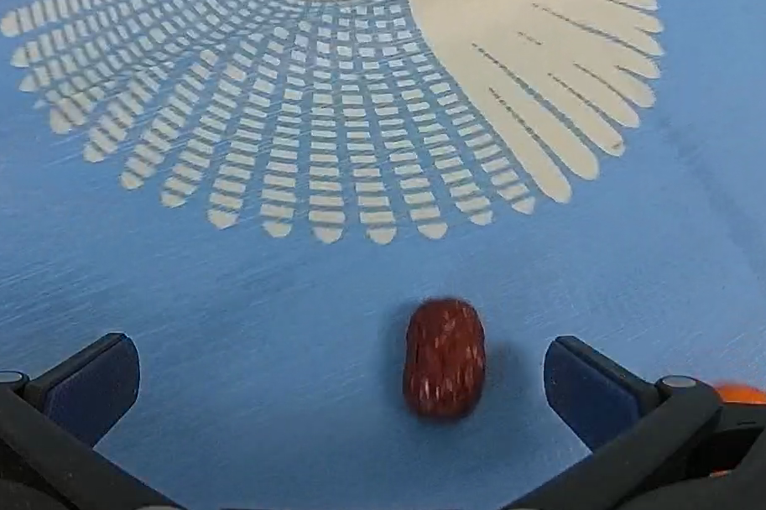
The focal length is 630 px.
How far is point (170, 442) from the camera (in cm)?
14.8
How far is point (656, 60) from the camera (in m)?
0.216
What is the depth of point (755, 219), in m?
0.182
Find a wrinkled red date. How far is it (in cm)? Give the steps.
Position in the image: (445, 335)
Edges: (444, 299), (444, 418)
Size in pixels = 418 − 299 = 119 px
Actual size ≈ 3.0 cm
Depth = focal length × actual size / size in pixels = 630 × 3.0 / 119 = 15.9 cm
